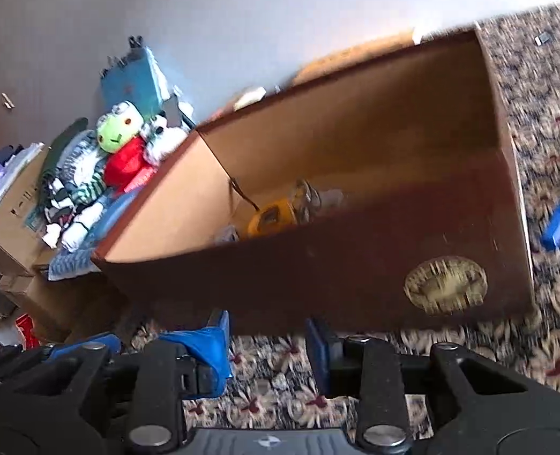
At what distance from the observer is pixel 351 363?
91 millimetres

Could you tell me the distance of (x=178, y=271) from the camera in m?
0.255

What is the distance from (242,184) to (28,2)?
45.26 inches

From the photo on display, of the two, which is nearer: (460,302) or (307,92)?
(460,302)

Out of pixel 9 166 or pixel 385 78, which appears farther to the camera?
pixel 9 166

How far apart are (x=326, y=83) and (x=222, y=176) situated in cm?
18.3

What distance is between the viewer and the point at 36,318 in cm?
132.0

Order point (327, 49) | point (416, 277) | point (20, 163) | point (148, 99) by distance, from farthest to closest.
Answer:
point (20, 163), point (148, 99), point (327, 49), point (416, 277)

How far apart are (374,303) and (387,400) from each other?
0.523 ft

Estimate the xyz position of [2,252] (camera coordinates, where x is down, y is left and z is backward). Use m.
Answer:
(0.082, 0.873, -1.039)

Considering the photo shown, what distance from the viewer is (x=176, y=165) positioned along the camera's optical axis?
0.430 meters

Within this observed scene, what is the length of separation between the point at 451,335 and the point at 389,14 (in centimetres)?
64.2

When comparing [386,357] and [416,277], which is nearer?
[386,357]

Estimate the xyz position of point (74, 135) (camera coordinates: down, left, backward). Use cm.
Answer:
(-25.8, 58.1, -100.5)

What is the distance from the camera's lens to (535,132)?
0.316 m

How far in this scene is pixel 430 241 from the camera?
177 millimetres

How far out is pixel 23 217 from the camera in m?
1.089

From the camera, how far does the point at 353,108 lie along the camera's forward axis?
0.376 m

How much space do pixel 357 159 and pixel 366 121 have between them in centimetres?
4.8

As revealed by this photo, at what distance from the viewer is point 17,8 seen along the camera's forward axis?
1007 mm

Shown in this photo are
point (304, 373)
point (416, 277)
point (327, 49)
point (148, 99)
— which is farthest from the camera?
point (148, 99)

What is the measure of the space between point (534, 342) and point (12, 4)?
62.87 inches

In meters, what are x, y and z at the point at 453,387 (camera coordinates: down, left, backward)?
(0.031, -0.034, -0.068)
